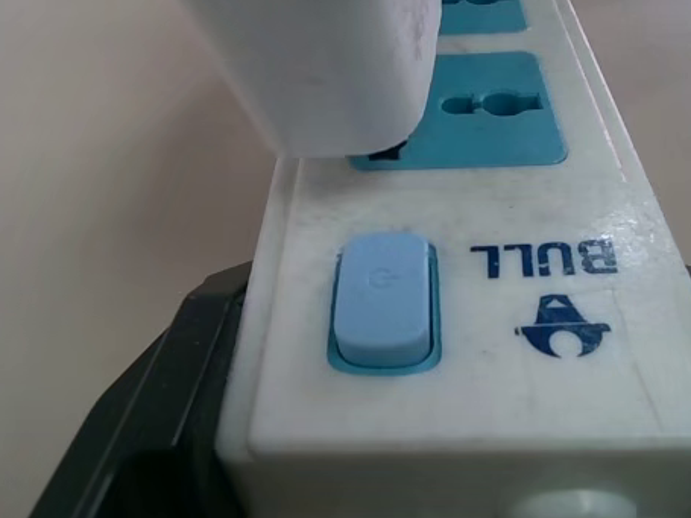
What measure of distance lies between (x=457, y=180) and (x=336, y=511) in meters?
0.04

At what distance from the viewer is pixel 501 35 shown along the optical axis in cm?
10.6

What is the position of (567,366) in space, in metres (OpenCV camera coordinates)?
(0.024, 0.012, 0.063)

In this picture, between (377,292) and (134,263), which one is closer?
(377,292)

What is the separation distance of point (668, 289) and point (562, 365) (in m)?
0.02

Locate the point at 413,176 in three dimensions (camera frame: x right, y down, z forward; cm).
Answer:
(1.0, -1.2, 8.3)

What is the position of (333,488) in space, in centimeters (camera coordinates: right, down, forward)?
(-0.1, 2.5, 6.6)

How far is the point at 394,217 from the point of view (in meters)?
0.08

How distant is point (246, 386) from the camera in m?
0.07

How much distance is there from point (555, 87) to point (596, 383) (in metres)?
0.05

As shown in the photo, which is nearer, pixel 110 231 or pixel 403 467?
pixel 403 467

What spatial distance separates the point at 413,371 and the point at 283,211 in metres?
0.03

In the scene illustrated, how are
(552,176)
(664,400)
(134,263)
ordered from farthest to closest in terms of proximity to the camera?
(134,263)
(552,176)
(664,400)

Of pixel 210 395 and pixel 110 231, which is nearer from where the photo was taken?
pixel 210 395

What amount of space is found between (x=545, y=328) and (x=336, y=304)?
2.4cm

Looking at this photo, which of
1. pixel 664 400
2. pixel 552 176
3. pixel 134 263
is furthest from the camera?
pixel 134 263

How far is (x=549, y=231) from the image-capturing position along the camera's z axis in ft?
0.24

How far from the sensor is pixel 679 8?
17.3cm

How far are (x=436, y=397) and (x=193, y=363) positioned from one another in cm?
2.7

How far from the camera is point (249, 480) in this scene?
66mm

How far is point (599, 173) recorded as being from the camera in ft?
0.26

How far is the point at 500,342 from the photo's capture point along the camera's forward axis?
0.216ft

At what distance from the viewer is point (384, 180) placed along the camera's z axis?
8.4 cm
